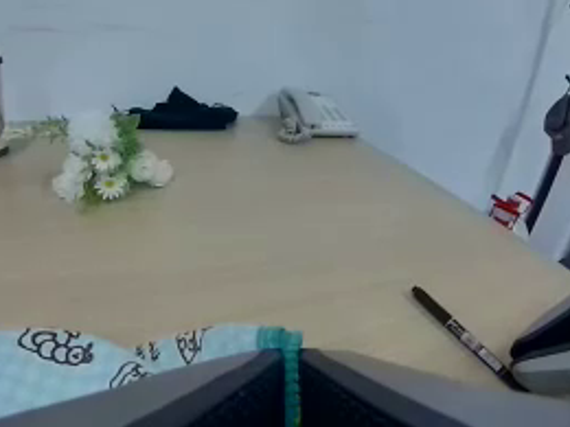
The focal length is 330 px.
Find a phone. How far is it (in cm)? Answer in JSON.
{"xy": [314, 114], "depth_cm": 79.7}
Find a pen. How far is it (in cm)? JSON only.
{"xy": [430, 305], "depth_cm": 29.9}
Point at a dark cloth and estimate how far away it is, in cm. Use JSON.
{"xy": [178, 112], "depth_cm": 75.2}
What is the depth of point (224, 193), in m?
0.47
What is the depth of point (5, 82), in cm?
62.0
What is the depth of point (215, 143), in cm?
67.1
